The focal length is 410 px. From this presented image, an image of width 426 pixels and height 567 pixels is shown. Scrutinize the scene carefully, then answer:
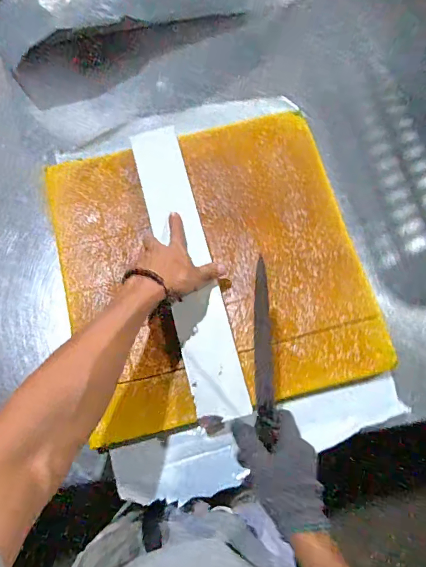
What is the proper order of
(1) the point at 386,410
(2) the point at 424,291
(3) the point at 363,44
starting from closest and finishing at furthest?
(1) the point at 386,410 < (2) the point at 424,291 < (3) the point at 363,44

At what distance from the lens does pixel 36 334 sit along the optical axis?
604 mm

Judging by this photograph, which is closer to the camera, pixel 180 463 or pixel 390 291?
pixel 180 463

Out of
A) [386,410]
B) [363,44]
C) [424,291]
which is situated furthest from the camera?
[363,44]

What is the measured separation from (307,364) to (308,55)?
0.586 m

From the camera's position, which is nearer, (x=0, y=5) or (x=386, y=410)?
(x=386, y=410)

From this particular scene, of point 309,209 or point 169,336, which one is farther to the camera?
point 309,209

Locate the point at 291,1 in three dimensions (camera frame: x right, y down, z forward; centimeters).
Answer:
(14.0, -50.3, 73.1)

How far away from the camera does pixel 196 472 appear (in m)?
0.554

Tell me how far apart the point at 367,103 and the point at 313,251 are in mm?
373

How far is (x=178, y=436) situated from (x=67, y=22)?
64.3 cm

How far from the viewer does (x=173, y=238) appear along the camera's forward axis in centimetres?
55.8

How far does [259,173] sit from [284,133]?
82mm

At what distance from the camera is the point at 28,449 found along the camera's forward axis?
0.311 m

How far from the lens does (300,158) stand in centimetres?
63.6

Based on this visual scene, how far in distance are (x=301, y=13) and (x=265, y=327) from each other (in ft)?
1.907

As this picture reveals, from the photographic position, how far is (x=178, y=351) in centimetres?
54.8

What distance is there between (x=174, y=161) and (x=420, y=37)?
1.573 ft

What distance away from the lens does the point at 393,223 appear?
2.147 ft

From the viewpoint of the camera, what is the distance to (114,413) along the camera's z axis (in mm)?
544

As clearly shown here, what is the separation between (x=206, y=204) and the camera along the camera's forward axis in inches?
24.32

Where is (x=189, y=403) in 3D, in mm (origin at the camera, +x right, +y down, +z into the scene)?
(-31, 158, 531)

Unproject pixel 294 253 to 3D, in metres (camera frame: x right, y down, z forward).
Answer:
(0.120, -0.044, 0.596)
